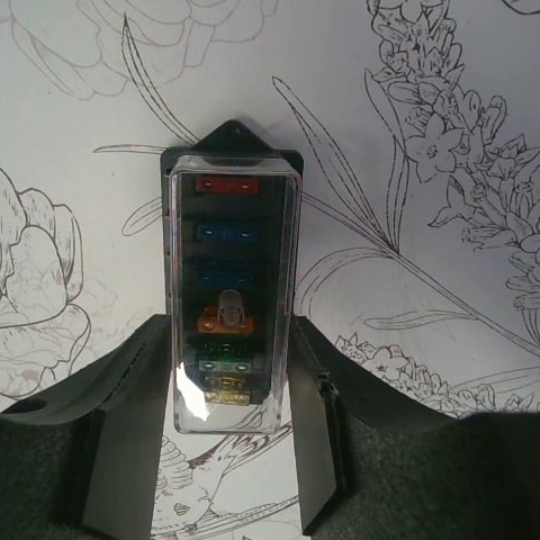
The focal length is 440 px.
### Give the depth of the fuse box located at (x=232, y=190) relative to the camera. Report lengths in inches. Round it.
Approx. 5 in.

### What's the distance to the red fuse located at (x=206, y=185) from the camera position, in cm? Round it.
Approx. 14 cm.

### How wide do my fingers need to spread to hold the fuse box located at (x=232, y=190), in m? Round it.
Approx. 0.04 m.

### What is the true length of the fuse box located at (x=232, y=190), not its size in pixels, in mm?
Approx. 115 mm.

